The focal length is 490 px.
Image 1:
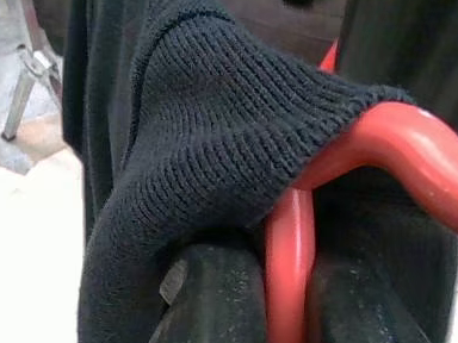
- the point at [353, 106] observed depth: 6.7 cm.
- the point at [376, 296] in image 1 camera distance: 6.4 cm.
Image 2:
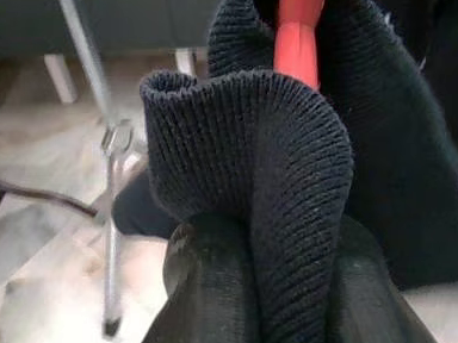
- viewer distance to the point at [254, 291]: 6.5 cm.
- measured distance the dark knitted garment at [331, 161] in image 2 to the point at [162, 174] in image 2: 3.4 cm.
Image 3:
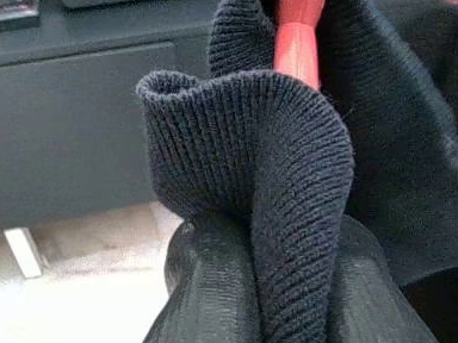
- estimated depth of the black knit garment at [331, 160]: 6.9 cm.
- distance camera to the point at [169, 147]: 8.3 cm.
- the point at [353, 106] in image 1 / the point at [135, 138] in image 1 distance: 6.0 cm.
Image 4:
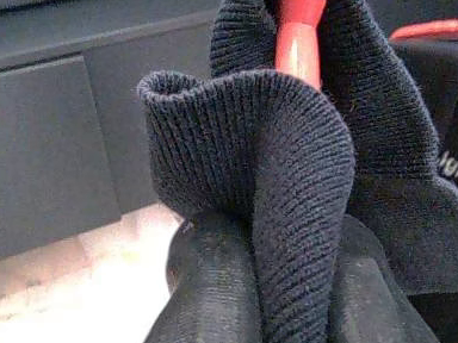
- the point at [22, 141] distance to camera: 70.6 cm.
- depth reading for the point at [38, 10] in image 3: 88.2 cm.
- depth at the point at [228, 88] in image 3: 7.6 cm.
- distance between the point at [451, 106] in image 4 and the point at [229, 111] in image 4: 20.9 cm.
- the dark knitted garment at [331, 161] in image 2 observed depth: 6.9 cm.
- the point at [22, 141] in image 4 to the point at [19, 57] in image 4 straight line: 12.1 cm.
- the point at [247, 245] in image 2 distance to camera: 7.6 cm.
